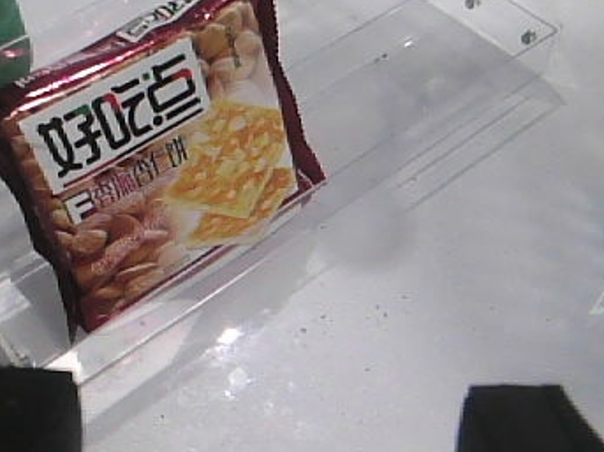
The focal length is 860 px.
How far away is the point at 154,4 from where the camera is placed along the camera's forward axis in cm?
37.8

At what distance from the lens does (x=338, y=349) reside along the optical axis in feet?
1.343

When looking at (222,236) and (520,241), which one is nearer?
(222,236)

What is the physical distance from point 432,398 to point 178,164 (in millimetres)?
156

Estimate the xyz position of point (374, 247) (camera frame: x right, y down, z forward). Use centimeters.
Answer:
(3.7, 1.1, 44.7)

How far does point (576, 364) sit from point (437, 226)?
99 millimetres

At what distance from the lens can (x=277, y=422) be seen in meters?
0.386

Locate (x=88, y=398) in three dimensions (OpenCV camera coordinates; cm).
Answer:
(-9.8, 7.9, 39.4)

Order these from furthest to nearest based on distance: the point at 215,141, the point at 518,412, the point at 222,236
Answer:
the point at 222,236 → the point at 215,141 → the point at 518,412

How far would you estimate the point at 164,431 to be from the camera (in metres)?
0.384

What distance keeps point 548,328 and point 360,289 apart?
91mm

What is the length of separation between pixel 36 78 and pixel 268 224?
14.1cm

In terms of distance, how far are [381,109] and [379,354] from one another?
16.4 centimetres

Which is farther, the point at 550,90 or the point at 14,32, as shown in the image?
the point at 550,90

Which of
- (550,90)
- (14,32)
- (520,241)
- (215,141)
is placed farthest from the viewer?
(550,90)

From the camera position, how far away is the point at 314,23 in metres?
0.557

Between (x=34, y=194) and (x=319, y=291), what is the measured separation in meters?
0.150

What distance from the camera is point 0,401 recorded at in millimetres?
102

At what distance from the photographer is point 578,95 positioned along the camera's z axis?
514mm

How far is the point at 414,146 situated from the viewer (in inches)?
19.30

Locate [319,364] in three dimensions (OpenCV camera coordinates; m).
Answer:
(0.008, 0.065, 0.404)

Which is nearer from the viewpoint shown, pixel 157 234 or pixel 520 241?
pixel 157 234

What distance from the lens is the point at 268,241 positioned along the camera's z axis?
0.449 metres
